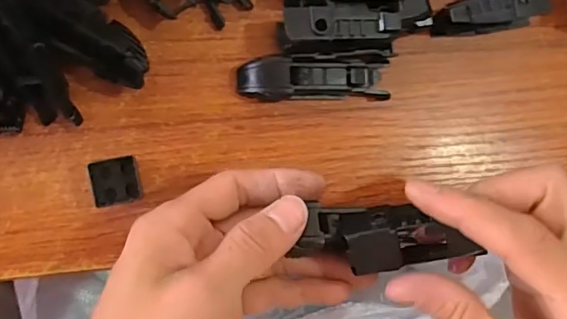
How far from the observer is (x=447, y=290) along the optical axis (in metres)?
0.195

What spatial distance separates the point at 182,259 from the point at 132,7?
0.410 ft

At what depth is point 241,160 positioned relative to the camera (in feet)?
0.825

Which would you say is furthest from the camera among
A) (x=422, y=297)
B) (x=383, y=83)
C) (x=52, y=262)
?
(x=383, y=83)

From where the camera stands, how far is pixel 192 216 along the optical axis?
0.204 meters

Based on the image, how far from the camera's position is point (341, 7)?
0.780ft

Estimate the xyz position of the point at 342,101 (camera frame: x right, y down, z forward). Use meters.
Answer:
(0.029, -0.029, 0.259)

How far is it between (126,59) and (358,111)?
0.368ft

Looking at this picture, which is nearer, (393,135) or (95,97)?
(95,97)

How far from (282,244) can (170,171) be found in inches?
2.92

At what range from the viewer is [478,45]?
27.1 cm

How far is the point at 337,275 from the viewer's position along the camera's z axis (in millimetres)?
222

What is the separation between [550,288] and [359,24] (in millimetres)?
132

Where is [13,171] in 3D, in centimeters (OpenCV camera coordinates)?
(-11.9, 0.5, 23.3)

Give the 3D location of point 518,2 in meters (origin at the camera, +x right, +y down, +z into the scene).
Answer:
(0.112, -0.075, 0.251)

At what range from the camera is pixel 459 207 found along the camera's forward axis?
18.3 cm

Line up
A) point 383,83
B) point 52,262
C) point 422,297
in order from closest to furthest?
point 422,297, point 52,262, point 383,83

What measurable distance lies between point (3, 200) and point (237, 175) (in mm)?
105

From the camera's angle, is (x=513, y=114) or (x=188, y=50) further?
(x=513, y=114)

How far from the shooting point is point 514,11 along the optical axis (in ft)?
0.819

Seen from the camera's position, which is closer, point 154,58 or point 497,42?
point 154,58

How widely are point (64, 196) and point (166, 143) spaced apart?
51mm

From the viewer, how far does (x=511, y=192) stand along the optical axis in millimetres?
197
